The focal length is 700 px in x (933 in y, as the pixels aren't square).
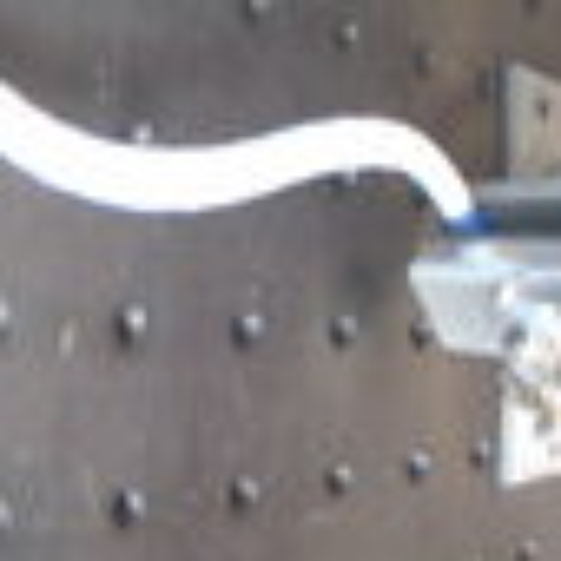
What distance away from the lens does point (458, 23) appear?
0.173 m

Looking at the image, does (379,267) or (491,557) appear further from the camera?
(491,557)

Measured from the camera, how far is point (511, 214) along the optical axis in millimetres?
133

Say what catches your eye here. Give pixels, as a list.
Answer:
- cable (181,155)

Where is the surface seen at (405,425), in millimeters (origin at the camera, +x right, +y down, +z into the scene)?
(29, 26, 162)

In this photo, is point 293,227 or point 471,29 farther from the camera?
point 471,29

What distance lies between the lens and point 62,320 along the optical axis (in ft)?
0.378

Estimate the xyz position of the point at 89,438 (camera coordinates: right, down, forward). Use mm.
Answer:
(-33, 21, 118)

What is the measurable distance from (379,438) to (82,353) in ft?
0.234

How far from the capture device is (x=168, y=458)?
12.7 centimetres

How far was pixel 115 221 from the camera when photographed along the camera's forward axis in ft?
0.396

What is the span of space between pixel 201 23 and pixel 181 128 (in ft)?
0.053

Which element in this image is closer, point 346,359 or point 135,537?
point 135,537

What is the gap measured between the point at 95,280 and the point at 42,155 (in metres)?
0.025

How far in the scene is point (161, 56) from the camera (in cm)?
12.5

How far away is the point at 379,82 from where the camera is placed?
15.7 centimetres

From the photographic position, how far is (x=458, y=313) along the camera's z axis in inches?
5.34
